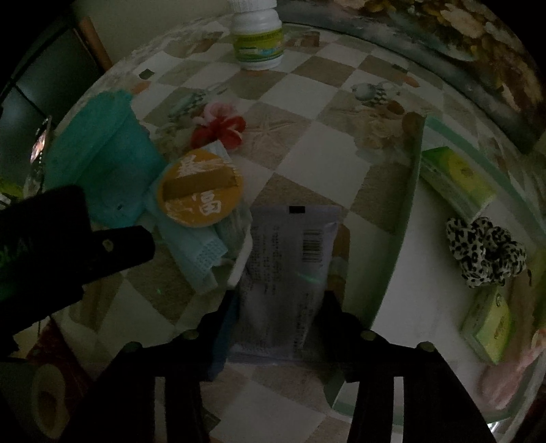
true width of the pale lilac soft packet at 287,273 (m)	0.047
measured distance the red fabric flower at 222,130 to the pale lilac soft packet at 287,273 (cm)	11.9
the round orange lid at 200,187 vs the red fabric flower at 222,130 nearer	round orange lid
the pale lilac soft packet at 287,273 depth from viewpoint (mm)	114
